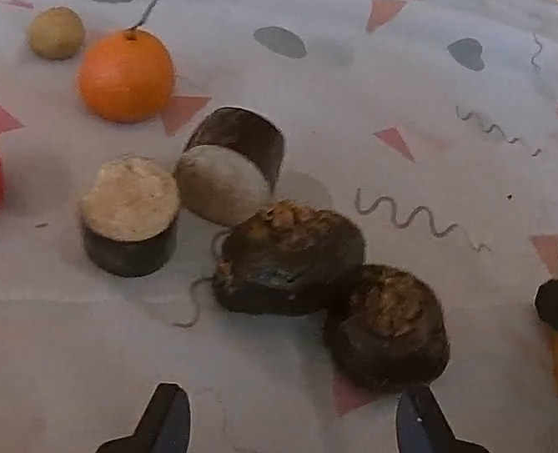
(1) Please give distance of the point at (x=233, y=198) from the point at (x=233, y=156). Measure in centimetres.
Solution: 1.7
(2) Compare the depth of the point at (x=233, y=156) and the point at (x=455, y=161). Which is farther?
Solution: point at (x=455, y=161)
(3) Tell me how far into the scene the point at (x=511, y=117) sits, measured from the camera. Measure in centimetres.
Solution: 30.0
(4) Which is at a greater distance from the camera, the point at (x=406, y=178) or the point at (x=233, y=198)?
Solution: point at (x=406, y=178)
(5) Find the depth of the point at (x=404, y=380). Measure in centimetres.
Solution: 14.9
